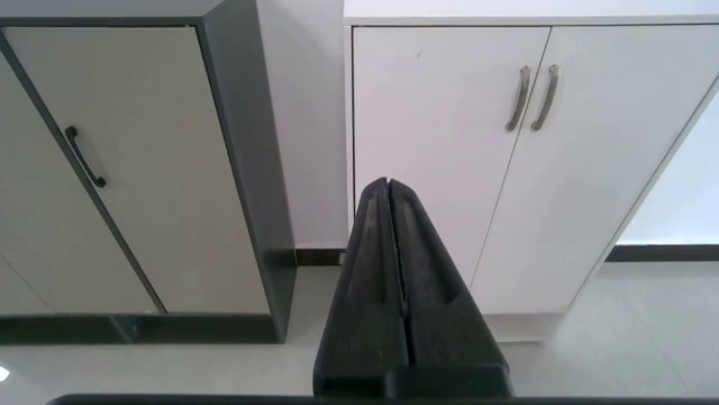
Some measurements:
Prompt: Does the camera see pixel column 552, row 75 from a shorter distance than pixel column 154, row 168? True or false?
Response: true

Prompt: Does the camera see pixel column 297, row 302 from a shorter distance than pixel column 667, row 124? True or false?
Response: false

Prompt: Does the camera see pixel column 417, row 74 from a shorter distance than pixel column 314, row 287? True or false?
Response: true

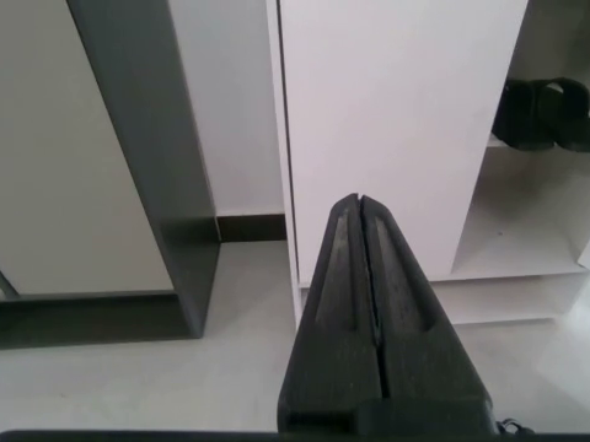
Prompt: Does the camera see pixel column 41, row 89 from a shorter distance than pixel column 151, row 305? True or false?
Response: true

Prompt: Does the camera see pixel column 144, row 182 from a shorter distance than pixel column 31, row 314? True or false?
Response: true

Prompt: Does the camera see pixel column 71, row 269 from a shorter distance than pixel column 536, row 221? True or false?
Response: true

